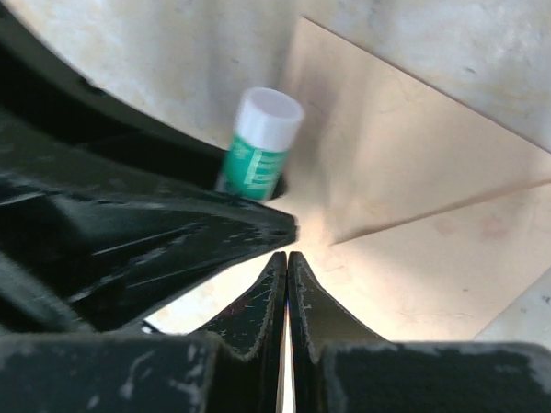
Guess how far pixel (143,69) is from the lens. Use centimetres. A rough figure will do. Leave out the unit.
20
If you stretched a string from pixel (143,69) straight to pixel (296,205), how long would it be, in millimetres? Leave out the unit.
107
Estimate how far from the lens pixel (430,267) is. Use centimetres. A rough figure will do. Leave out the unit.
14
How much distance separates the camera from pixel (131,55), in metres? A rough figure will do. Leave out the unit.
0.21
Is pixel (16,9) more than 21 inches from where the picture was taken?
No.
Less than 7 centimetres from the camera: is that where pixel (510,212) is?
No.
